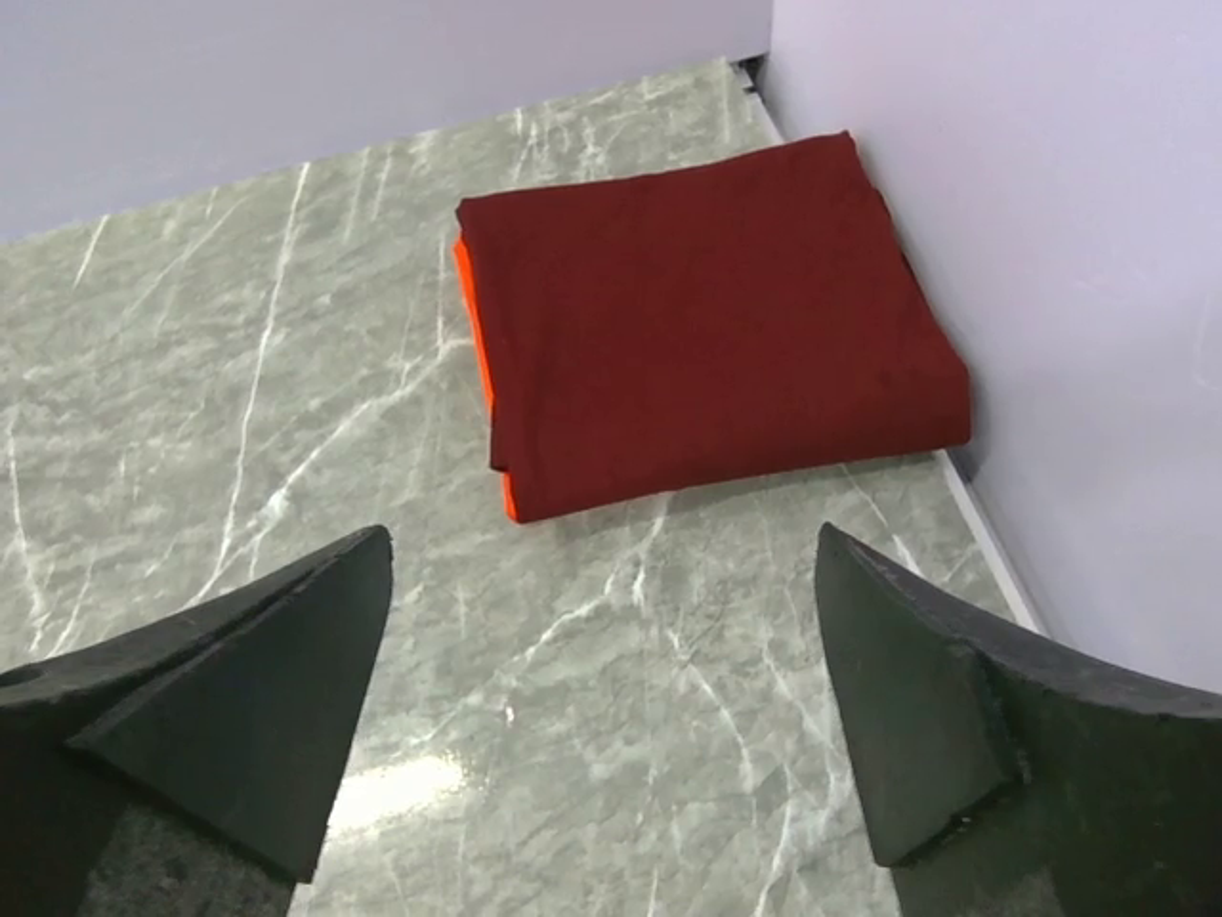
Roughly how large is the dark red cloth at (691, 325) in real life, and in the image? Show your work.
Physical size ≈ 24.7 cm
Endpoints: (487, 362), (917, 286)
Size in pixels = √((917 − 487)² + (362 − 286)²) = 437 px
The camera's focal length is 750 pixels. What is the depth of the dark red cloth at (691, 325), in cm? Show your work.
Distance from the camera = focal length × physical size ÷ size in pixels = 750 × 24.7 ÷ 437 = 42.4 cm
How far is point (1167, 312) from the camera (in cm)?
27.9
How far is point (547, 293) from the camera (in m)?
0.42
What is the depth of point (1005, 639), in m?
0.09
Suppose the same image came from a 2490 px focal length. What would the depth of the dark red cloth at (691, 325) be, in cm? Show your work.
Distance from the camera = focal length × physical size ÷ size in pixels = 2490 × 24.7 ÷ 437 = 140.7 cm
